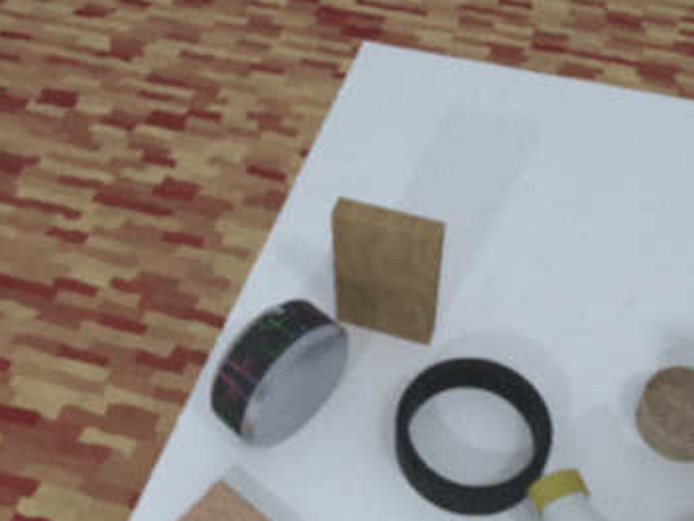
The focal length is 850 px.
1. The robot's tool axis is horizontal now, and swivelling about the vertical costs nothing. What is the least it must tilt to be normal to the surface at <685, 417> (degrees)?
90
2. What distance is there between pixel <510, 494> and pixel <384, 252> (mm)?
152
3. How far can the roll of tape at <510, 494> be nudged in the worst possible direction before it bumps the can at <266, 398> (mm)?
38
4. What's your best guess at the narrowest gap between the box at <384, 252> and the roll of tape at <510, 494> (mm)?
27
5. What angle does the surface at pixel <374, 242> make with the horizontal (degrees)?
90
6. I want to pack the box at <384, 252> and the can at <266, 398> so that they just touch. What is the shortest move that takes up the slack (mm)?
28
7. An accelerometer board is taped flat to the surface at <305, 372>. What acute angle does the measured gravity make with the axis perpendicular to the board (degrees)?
90
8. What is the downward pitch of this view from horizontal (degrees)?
51
